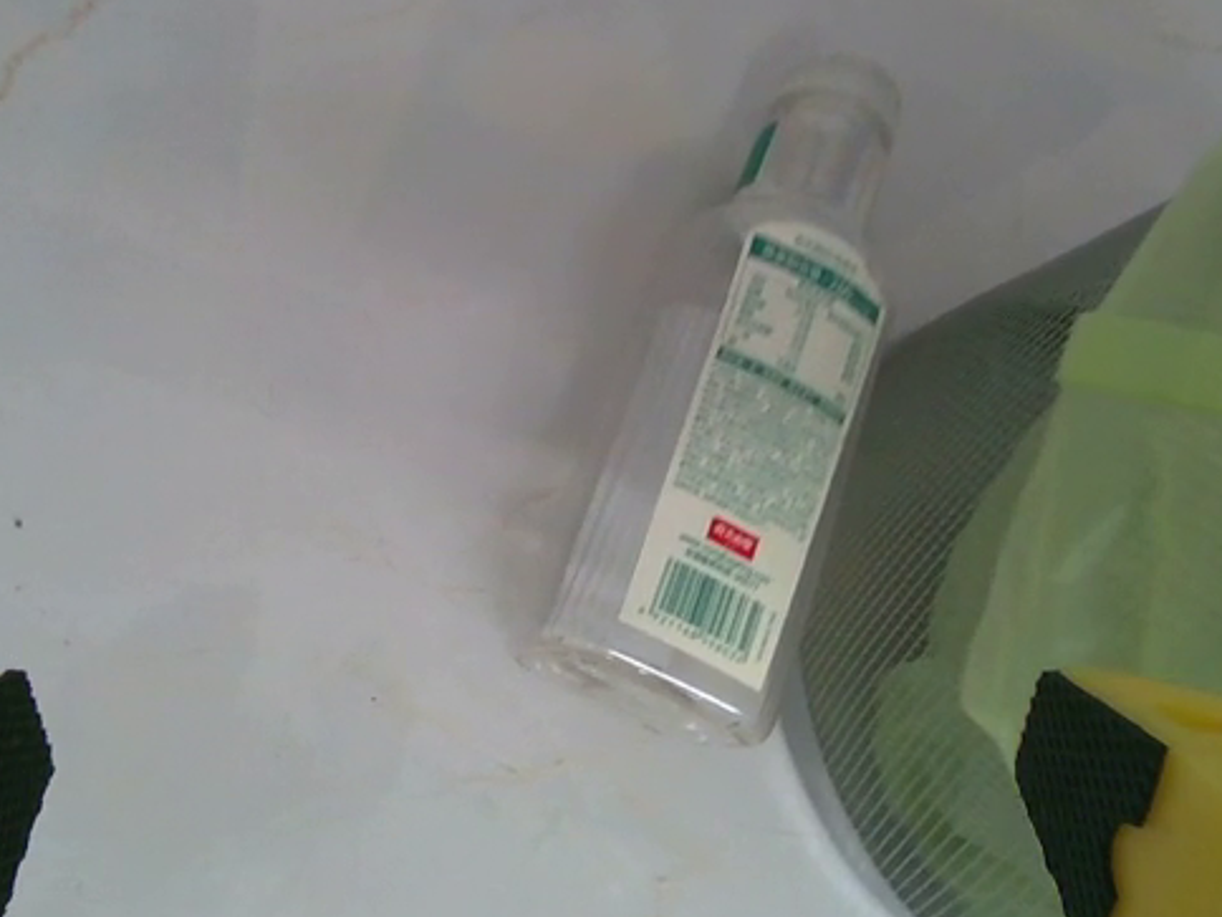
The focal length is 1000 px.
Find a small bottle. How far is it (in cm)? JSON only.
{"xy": [672, 620], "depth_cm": 21.7}
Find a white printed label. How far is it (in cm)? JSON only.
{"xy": [801, 317], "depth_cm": 24.9}
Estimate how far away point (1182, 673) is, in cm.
16.4
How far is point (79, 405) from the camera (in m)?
0.253
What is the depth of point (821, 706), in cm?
26.8
